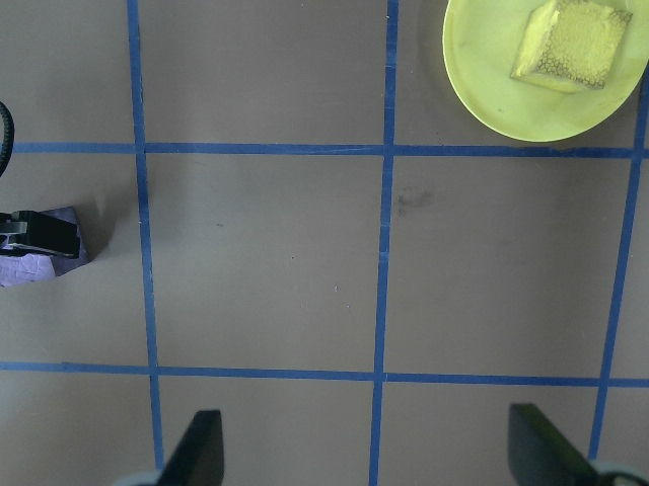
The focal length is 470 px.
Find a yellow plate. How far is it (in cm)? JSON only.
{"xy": [486, 71], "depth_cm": 43.6}
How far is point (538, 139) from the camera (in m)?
0.428
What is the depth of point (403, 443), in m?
0.523
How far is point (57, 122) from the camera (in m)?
0.462
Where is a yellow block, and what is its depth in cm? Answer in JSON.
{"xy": [569, 46], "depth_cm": 37.2}
